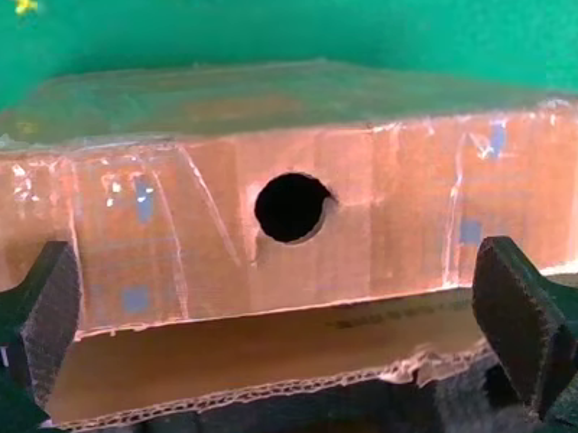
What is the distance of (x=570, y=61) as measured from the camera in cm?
43.4

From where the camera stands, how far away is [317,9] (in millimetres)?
392

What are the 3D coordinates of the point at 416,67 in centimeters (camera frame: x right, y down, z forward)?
(8.1, -9.7, 41.6)

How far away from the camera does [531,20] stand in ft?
1.381

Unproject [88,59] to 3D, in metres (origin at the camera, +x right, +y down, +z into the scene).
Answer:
(-0.122, -0.095, 0.375)

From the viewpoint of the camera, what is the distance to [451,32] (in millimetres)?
414

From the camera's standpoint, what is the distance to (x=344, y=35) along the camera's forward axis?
15.78 inches

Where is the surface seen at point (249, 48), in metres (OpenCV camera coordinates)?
(-0.025, -0.104, 0.391)

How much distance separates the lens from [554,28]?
0.425 meters

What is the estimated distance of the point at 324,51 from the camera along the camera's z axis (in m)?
0.401

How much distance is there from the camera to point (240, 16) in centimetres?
38.5

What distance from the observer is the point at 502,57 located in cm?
42.5
